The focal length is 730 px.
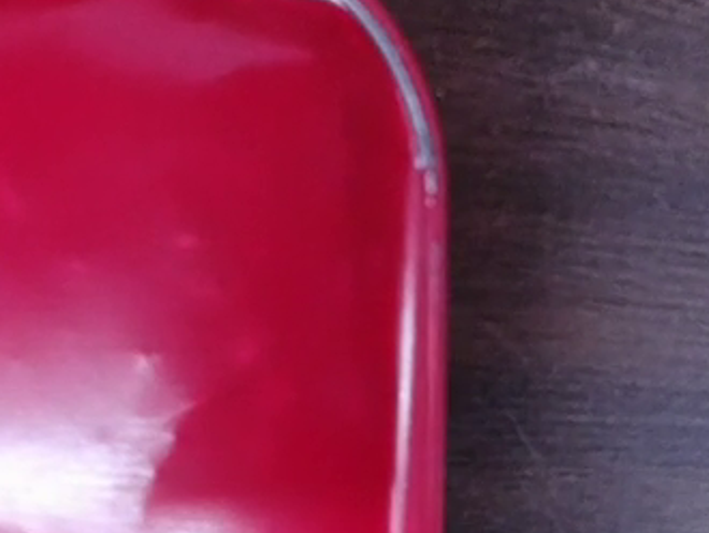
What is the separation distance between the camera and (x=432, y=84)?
62 millimetres

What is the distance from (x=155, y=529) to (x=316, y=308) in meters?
0.034

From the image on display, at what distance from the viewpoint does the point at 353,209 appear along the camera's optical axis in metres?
0.064

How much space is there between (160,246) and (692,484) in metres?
0.066

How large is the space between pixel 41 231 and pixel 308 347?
0.028 metres

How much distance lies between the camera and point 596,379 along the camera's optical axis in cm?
7.3

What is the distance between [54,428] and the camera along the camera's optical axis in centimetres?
7.4

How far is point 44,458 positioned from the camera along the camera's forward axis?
75 millimetres

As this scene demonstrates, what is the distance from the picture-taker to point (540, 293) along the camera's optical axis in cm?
6.9

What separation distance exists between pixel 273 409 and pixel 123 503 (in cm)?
2.3

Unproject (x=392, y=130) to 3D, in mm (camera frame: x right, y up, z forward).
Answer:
(3, 12, 62)

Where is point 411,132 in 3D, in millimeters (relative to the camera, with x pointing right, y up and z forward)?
(5, 11, 62)

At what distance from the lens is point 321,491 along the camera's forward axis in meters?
0.075

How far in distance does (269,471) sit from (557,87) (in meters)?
0.048

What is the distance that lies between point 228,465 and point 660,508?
0.052 metres

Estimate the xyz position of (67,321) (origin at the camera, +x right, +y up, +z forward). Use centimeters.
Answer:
(-2.9, -0.5, 6.9)

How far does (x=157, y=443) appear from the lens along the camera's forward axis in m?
0.074

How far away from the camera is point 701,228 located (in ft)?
0.216
